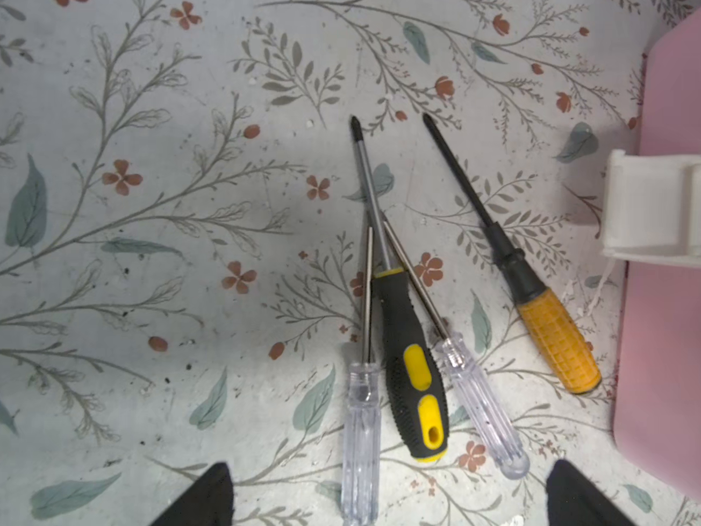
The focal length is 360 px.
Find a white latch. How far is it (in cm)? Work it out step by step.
Pixel: (655, 209)
Endpoints: (670, 264), (675, 155)
Span in the image = sqrt((675 - 670)^2 + (264 - 155)^2) = 109 px
Physical span: about 4.9 cm
Distance = focal length * physical span / span in the image = 360 * 4.9 / 109 = 16.2 cm
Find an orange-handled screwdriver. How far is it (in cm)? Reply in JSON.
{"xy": [557, 343], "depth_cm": 18.8}
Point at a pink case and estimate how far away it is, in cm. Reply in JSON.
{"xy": [682, 370], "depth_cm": 17.8}
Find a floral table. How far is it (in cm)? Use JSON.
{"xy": [40, 287], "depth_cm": 14.8}
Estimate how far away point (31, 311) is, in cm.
14.7
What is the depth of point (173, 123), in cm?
16.3
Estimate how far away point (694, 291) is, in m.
0.178
